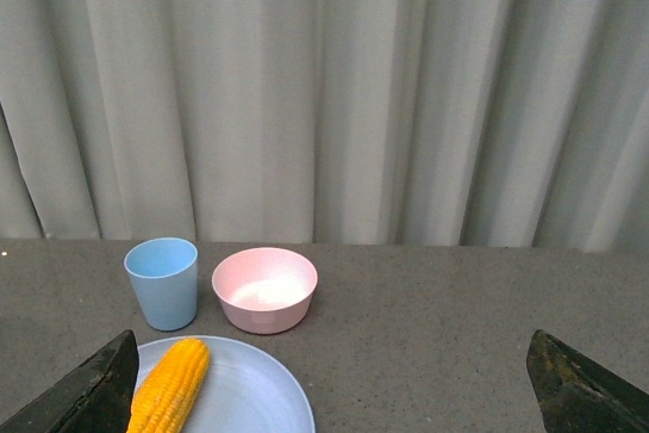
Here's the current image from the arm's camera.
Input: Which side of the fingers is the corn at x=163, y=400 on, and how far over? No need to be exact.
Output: 0.11 meters left, more or less.
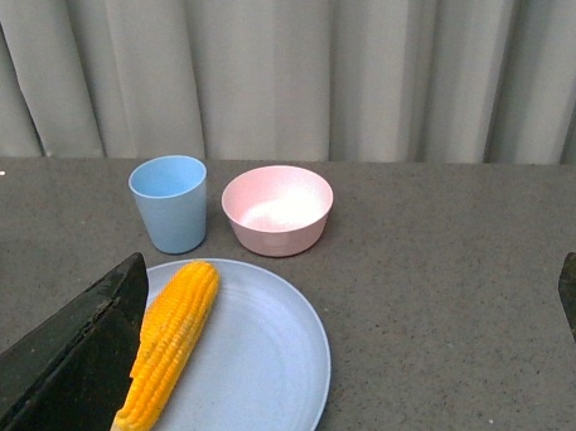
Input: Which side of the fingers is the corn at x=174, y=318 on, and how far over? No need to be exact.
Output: 0.11 meters left, more or less.
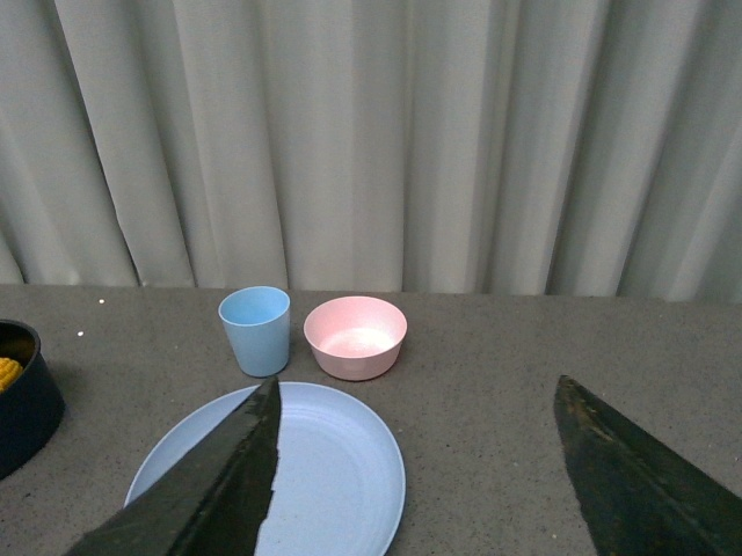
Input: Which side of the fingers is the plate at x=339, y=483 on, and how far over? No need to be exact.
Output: 0.04 meters left, more or less.
